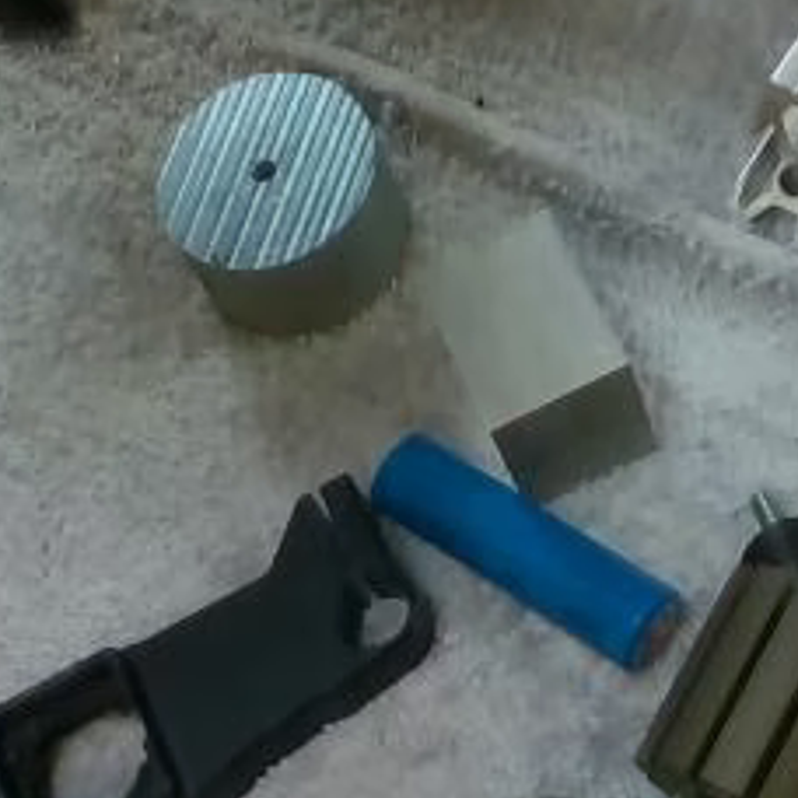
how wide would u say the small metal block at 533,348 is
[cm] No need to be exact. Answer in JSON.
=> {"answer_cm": 3}
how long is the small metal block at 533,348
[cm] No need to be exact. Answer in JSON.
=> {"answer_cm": 5}
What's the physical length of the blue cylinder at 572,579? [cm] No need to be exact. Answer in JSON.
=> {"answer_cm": 7}
